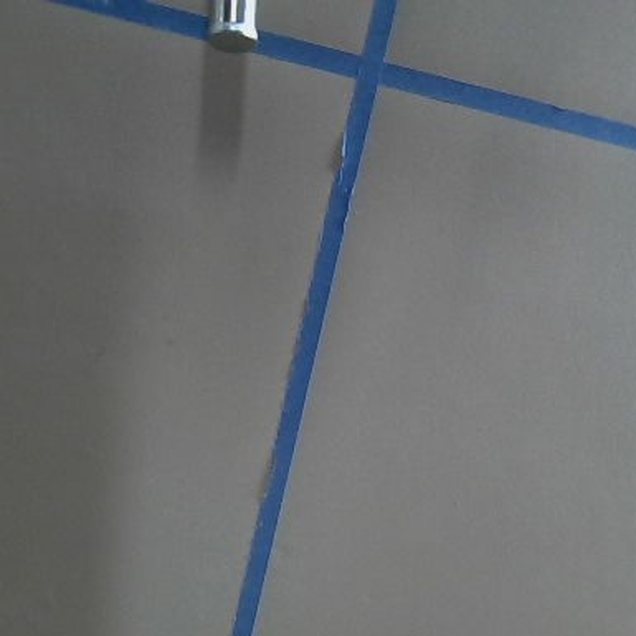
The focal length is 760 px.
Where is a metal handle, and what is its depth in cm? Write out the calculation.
Location: (232, 28)
Edge pixels: (210, 25), (255, 25)
Span in the image = 255 - 210 = 45 px
Real span ≈ 1.6 cm
Distance from the camera = focal length · real span / span in the image = 760 · 1.6 / 45 = 27.0 cm
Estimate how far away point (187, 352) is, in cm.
35.2
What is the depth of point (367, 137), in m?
0.345
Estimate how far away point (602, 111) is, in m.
0.351
